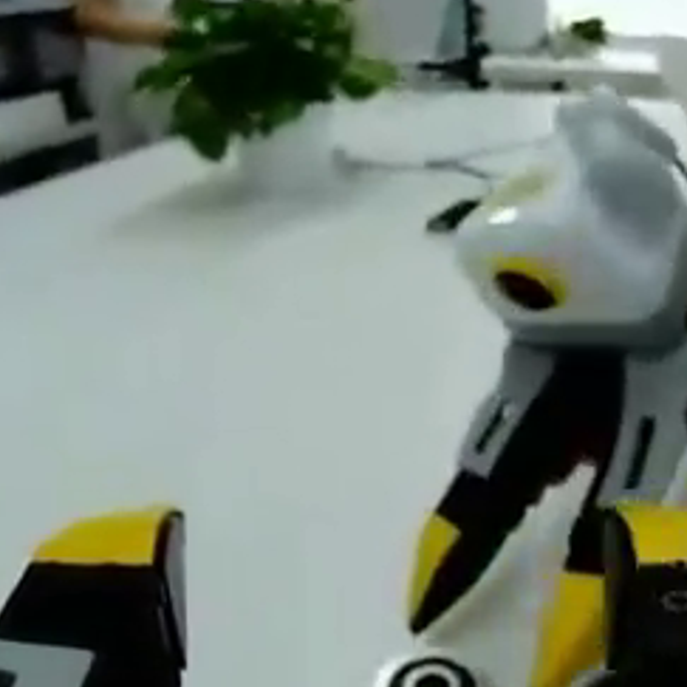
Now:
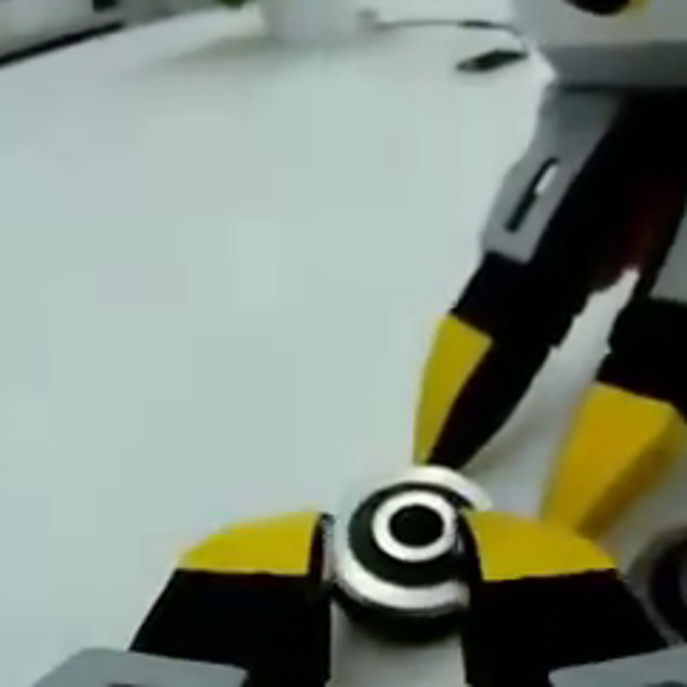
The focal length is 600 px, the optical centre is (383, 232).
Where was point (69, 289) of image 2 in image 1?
[117, 490]
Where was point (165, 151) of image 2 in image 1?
[171, 333]
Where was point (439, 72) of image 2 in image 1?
[412, 231]
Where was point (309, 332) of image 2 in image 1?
[328, 530]
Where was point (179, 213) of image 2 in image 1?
[198, 409]
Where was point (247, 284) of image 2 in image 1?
[271, 485]
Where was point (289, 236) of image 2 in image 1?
[299, 435]
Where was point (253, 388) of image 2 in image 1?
[292, 581]
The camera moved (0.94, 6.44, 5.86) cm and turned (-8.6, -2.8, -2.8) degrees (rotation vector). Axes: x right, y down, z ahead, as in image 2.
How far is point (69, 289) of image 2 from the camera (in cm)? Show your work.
In image 1: (117, 490)
Lens distortion: too large to triangulate
Depth by eye ≈ 25.4 cm
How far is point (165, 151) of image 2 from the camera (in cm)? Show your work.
In image 1: (171, 333)
Lens distortion: too large to triangulate
Depth by eye ≈ 42.2 cm
